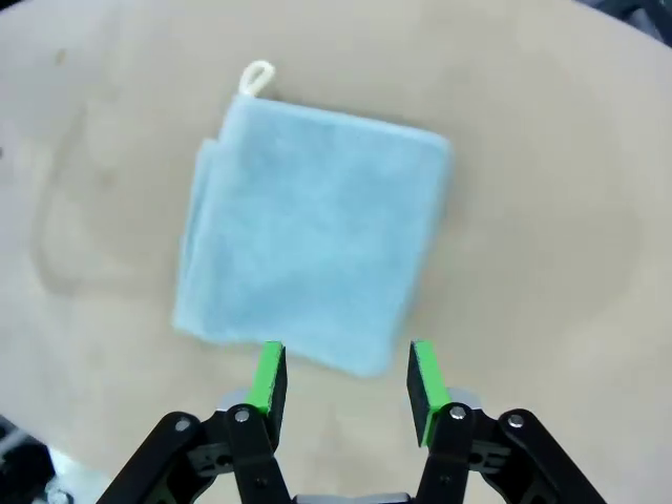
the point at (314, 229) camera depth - 285 mm
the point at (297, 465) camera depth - 324 mm
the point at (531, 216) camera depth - 266 mm
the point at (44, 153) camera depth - 303 mm
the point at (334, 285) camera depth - 290 mm
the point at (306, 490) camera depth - 329 mm
